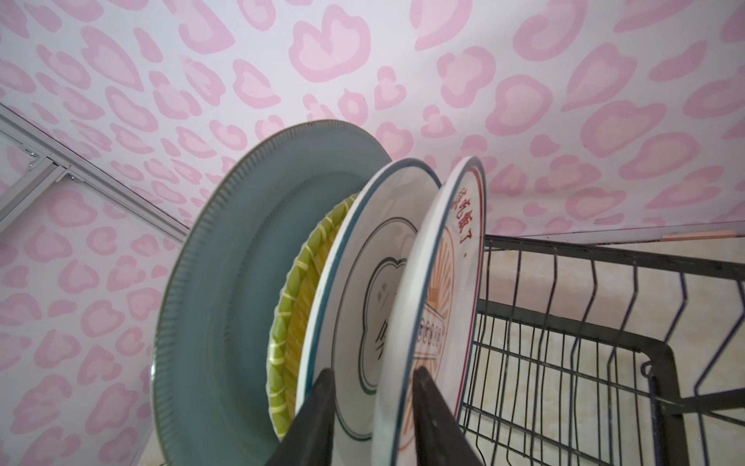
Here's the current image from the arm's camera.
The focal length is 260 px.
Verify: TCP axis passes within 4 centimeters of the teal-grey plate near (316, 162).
Nope.
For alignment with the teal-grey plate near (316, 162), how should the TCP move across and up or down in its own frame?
Left 2.7 centimeters and up 5.6 centimeters.
